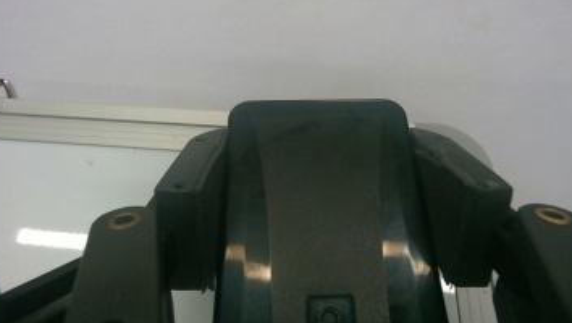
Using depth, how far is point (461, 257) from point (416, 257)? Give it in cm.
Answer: 0.9 centimetres
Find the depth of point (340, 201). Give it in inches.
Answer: 3.1 inches
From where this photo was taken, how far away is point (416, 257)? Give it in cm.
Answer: 7.5 centimetres
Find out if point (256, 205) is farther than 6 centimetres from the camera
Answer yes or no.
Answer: Yes
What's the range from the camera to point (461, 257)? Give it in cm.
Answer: 7.4 centimetres
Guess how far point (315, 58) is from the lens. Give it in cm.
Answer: 16.4 centimetres
